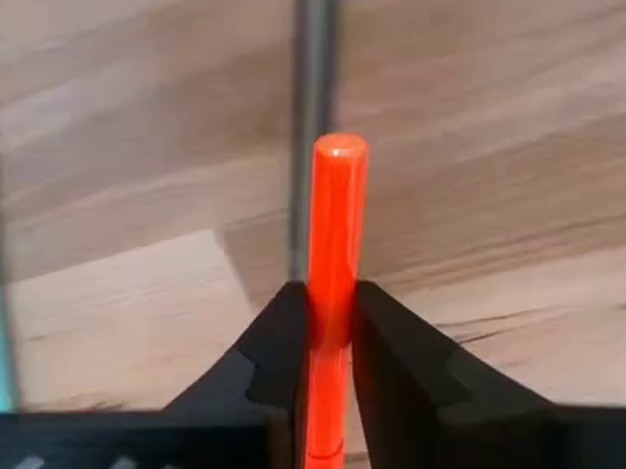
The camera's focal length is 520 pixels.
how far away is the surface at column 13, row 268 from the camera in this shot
0.145 m.
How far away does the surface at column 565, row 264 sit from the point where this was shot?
0.129 m.
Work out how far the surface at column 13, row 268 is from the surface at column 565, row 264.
0.148 m.
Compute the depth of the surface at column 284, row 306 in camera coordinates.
0.092 m.
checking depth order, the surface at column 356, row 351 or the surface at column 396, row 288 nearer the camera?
The surface at column 356, row 351.
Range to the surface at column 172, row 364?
0.158 m.
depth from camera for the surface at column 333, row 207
0.093 m.
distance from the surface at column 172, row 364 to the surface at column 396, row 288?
0.072 m.
